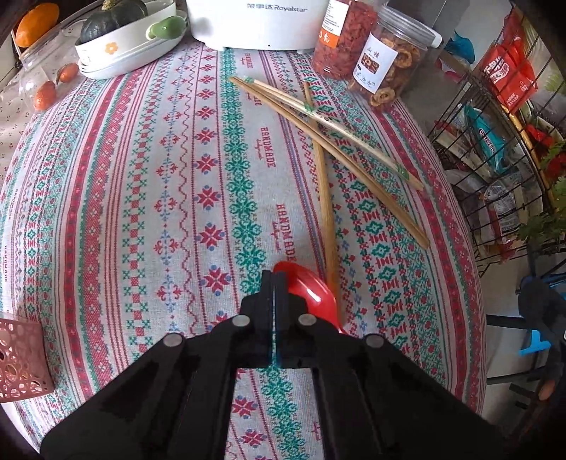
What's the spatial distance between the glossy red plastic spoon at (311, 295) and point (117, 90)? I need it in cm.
29.7
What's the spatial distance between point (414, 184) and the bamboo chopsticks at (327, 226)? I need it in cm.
10.3
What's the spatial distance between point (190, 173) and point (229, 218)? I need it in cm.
4.6
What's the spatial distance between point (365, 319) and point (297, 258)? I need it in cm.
6.4
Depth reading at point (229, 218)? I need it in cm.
14.1
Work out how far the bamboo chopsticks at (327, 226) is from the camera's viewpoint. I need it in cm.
14.4
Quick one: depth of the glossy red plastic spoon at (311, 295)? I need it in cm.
12.6
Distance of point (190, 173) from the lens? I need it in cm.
14.9
